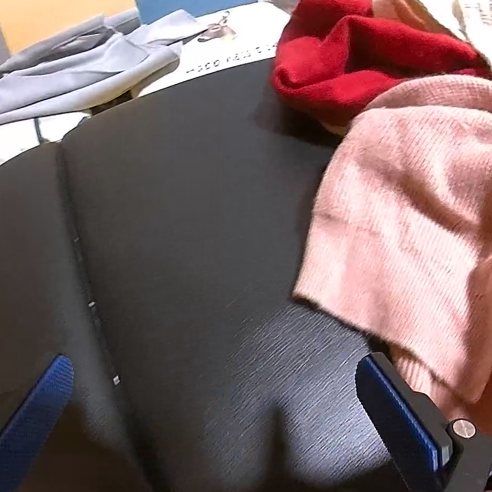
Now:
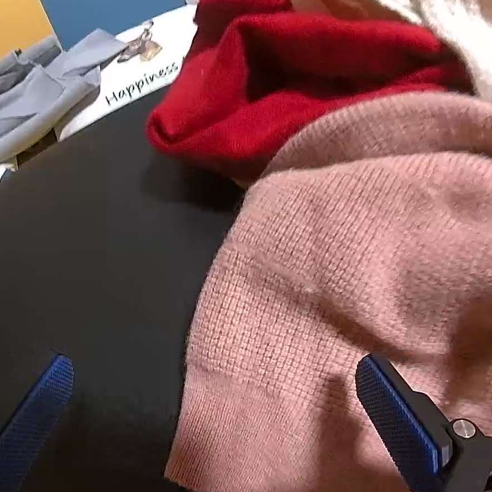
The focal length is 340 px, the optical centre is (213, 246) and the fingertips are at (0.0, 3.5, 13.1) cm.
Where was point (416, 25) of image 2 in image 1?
[461, 40]
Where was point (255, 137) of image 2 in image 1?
[352, 93]
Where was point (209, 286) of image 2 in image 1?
[333, 164]
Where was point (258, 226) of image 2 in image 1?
[367, 131]
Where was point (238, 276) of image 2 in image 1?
[353, 159]
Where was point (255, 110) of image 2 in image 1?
[351, 77]
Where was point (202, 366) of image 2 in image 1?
[327, 214]
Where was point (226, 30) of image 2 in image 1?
[340, 20]
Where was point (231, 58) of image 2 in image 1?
[341, 38]
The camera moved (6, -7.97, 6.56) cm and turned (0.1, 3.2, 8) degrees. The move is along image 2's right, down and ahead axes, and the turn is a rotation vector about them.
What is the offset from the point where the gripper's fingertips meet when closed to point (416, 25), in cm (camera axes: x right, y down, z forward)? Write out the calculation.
In image 1: (461, 40)
Lens distortion: too large to triangulate
Depth by eye: about 14.8 cm
Right of the camera: about 12.6 cm
Down from the camera: about -13.7 cm
From the fingertips = (right, down, depth) - fingertips = (12.6, -13.7, 14.8) - (0.0, 3.5, 13.1) = (12.6, -17.2, 1.7) cm
Would the fingertips close on that exact spot? no
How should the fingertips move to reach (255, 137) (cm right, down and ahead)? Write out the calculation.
In image 1: (352, 93)
Lens distortion: too large to triangulate
Depth by eye: about 18.5 cm
Right of the camera: about 2.4 cm
Down from the camera: about -6.2 cm
From the fingertips = (right, down, depth) - fingertips = (2.4, -6.2, 18.5) - (0.0, 3.5, 13.1) = (2.4, -9.7, 5.4) cm
Would the fingertips close on that exact spot? no
